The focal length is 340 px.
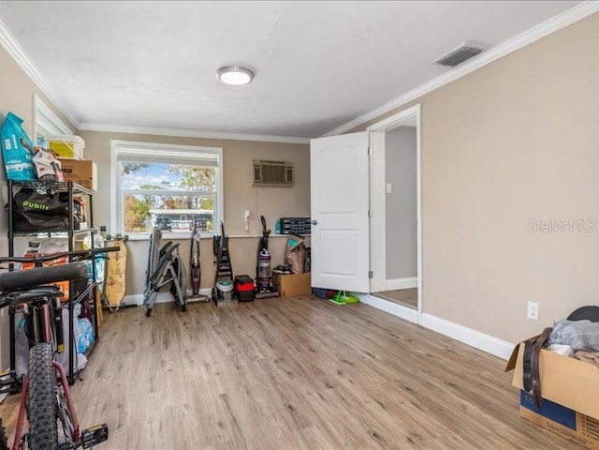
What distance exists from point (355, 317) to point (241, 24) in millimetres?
2831

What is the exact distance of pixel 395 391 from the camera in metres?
2.05

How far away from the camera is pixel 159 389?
2.11 metres

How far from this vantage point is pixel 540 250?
7.39 ft

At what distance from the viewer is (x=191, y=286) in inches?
175

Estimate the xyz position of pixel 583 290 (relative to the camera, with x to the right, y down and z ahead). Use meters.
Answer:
(1.69, 0.39, 2.02)

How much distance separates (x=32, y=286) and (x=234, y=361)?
1.67m

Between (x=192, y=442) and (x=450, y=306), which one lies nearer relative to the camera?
(x=192, y=442)

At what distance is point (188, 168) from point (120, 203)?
38.2 inches

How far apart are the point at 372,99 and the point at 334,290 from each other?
2.35 m

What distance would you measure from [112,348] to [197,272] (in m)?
1.67

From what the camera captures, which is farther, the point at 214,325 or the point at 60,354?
the point at 214,325

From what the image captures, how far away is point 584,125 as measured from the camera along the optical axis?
2.01 metres

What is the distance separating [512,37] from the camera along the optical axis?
232 centimetres

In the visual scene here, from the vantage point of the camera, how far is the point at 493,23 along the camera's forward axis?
2.15 m

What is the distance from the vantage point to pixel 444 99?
2.96m

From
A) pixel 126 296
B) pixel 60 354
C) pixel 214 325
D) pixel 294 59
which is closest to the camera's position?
pixel 60 354

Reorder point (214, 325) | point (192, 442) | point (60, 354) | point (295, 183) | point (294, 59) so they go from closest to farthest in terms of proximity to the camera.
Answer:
point (192, 442) → point (60, 354) → point (294, 59) → point (214, 325) → point (295, 183)

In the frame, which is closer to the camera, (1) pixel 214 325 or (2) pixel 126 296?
(1) pixel 214 325

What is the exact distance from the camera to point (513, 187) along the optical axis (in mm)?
2416

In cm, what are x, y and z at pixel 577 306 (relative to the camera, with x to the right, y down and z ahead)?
(168, 49, 205)

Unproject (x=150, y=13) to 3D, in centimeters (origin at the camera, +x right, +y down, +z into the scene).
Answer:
(-86, -122, 196)

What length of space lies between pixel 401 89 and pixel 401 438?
286cm
